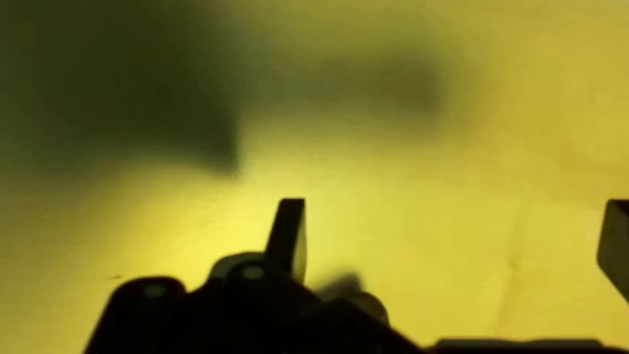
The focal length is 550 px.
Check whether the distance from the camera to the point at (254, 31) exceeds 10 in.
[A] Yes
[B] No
B
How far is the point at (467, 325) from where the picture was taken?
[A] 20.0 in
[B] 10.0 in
B
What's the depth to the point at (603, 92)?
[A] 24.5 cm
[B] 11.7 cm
A
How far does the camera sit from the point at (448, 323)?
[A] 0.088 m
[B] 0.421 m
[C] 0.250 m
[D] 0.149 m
C
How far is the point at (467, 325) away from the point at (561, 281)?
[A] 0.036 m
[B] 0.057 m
B
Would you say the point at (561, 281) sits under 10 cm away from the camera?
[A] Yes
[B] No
B
